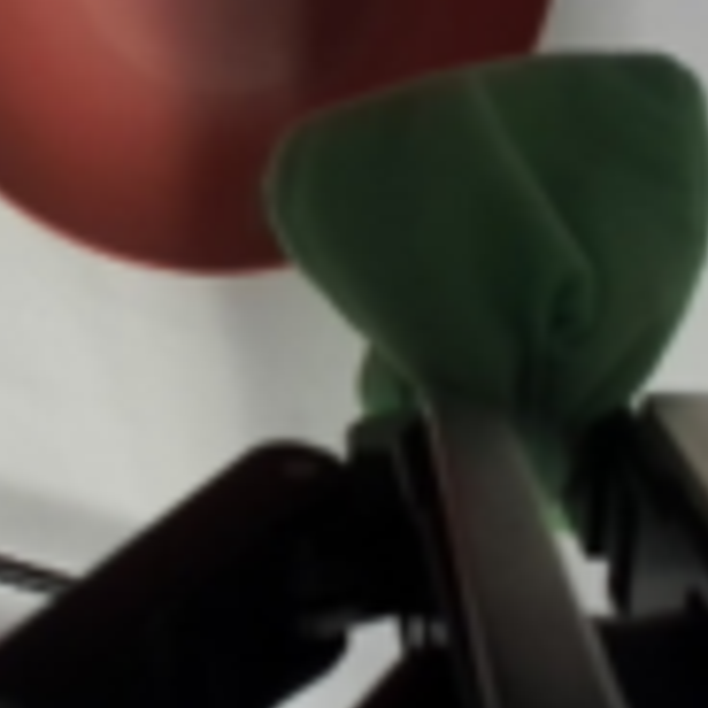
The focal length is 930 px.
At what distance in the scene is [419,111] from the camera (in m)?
0.136

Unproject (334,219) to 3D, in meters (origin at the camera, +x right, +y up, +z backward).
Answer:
(-0.003, 0.020, -0.135)

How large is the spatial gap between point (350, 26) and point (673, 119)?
16.6 cm

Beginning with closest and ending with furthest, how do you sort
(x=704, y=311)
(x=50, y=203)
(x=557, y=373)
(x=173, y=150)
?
(x=557, y=373)
(x=50, y=203)
(x=173, y=150)
(x=704, y=311)

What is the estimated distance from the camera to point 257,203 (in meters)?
0.268

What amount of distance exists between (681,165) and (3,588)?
0.994 feet

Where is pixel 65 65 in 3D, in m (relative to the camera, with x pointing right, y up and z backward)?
(-0.086, 0.086, -0.268)

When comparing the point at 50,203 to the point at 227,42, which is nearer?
the point at 50,203

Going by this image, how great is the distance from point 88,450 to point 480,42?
19.5 cm

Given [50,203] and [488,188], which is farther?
[50,203]

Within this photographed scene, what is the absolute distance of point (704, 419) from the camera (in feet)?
0.370

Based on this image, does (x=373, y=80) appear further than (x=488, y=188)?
Yes

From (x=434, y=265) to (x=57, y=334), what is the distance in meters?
0.218

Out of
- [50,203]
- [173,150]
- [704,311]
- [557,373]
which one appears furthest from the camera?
[704,311]

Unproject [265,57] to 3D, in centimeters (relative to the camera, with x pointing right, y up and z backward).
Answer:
(-2.8, 9.3, -28.1)

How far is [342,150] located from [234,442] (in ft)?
0.693

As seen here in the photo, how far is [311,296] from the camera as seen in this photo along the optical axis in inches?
12.42

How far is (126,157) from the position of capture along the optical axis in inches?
10.60

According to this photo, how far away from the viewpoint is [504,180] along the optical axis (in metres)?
0.130

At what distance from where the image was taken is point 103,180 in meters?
0.261

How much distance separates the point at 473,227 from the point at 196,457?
22.6 cm

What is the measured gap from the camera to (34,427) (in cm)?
32.8

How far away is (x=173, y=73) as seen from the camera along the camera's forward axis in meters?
0.281
